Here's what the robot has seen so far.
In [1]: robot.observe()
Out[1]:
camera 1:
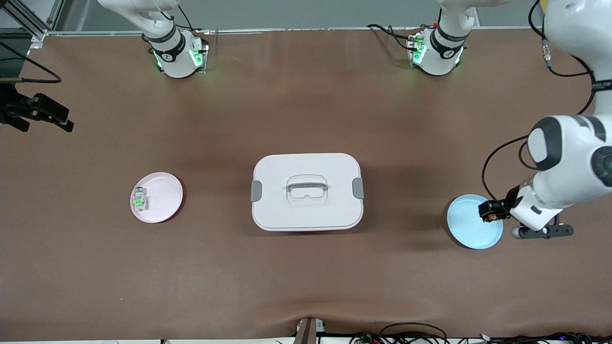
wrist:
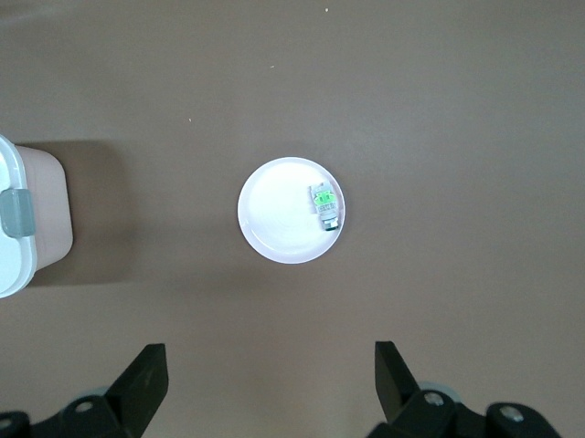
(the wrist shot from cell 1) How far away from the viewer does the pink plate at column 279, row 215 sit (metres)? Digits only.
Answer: 0.619
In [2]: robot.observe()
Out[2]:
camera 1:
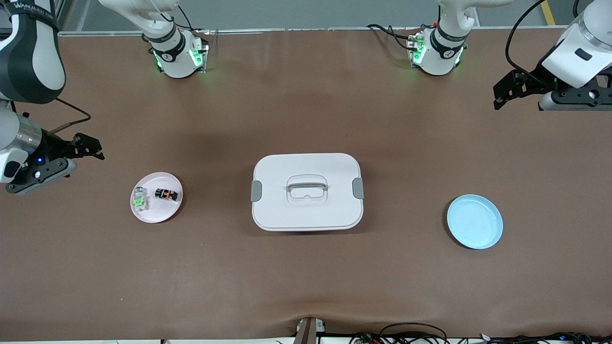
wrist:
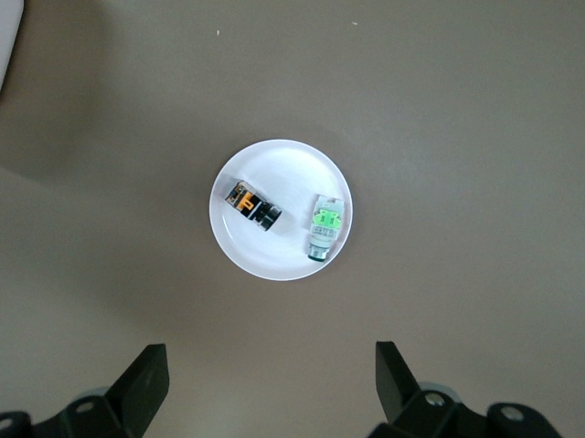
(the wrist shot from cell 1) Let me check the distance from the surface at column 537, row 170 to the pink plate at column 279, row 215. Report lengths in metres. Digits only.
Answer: 0.457
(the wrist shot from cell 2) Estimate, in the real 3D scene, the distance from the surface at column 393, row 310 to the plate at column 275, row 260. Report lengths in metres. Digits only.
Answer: 0.178
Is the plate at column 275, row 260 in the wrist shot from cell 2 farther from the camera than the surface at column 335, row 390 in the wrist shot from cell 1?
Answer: no
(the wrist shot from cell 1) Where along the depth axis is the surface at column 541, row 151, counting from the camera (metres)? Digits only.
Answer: 0.608
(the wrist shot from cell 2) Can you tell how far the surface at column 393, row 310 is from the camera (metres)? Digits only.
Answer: 0.489
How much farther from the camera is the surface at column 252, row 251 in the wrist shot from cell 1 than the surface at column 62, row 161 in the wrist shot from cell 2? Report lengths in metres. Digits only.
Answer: 0.163
